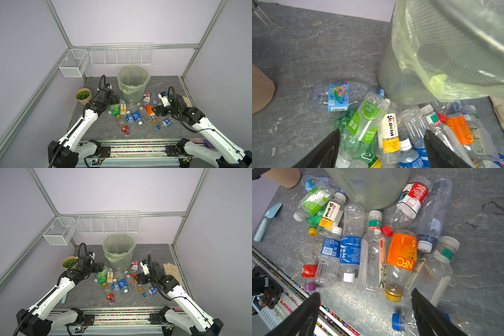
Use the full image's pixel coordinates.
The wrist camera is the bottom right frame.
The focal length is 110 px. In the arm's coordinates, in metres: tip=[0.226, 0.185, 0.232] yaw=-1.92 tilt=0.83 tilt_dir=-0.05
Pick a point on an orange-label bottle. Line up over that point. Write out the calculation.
Orange-label bottle: pixel (402, 250)
Where the gripper would land: (388, 283)
Offset right in the image ≈ 0.039 m
Offset up in the image ≈ 0.068 m
Image right, in the arm's axes = (cos(yaw), sin(yaw)) = (cos(-1.92), sin(-1.92)) = (-0.342, -0.940)
Image up, in the arm's axes = (-sin(yaw), cos(yaw)) = (0.940, -0.342)
Move = offset right · image right + offset up · image up = 0.039 · (-0.342, -0.940) + 0.068 · (0.940, -0.342) = (0.051, -0.060) m
Goal = tip + move = (0.226, 0.185) + (0.051, -0.060) = (0.277, 0.125) m
Length of the move = √(0.051² + (-0.060)²) = 0.079 m
Lined up before moving (within 0.02 m)? 0.079 ≥ 0.02, so no
